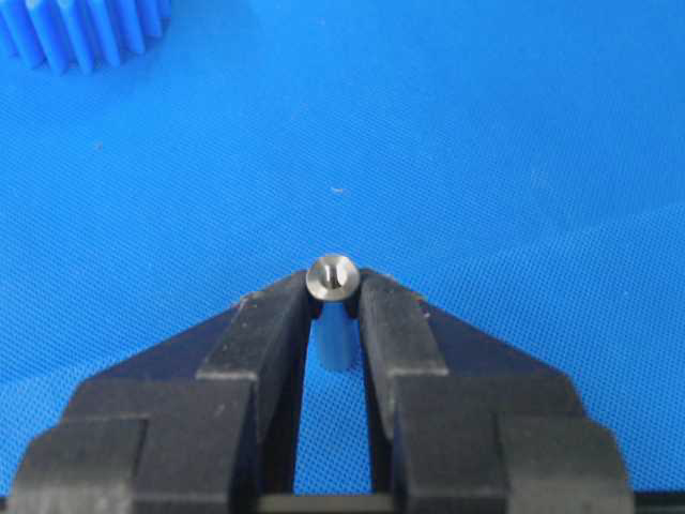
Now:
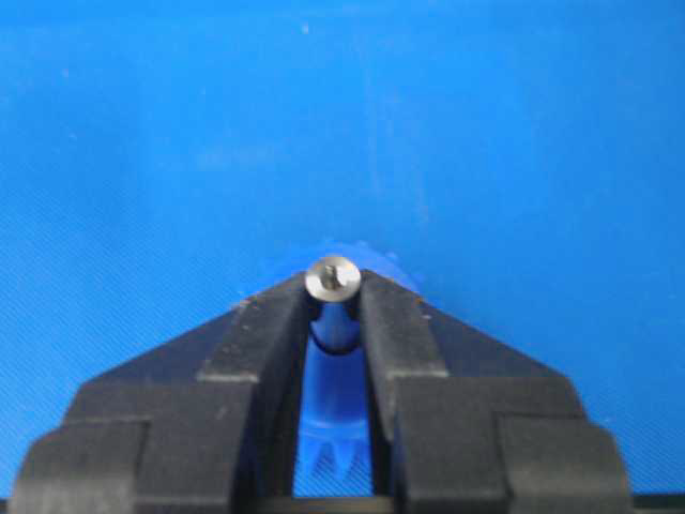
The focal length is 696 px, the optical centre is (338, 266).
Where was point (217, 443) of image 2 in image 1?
on the gripper
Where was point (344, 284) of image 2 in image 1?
moved
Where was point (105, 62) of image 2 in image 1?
out of view
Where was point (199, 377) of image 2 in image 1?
on the gripper
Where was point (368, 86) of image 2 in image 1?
out of view
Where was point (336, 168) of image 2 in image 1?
out of view
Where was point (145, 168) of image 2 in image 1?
out of view
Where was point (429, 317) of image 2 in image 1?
on the gripper
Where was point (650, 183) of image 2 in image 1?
out of view
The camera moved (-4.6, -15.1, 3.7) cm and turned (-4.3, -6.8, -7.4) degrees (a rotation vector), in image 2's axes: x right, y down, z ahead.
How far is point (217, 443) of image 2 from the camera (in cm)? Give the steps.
Same point in image 1: it moves with the camera, so can't triangulate
Estimated depth ~ 8.4 cm
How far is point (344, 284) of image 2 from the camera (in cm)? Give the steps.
Same point in image 1: it moved, so can't triangulate
Estimated depth ~ 14.0 cm
